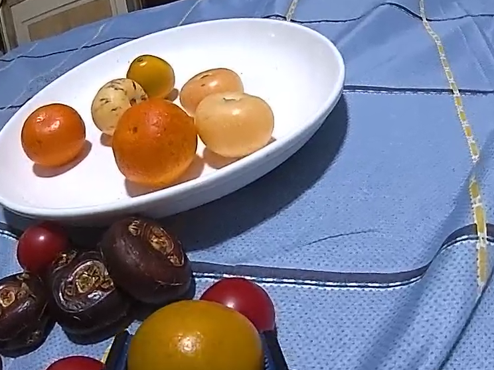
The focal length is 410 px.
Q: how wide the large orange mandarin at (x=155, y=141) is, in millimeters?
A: 45 mm
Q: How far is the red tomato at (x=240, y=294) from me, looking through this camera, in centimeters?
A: 14.4 cm
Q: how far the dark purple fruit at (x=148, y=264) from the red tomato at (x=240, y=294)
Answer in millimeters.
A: 42 mm
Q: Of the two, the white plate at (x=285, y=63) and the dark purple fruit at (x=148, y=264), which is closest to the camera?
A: the dark purple fruit
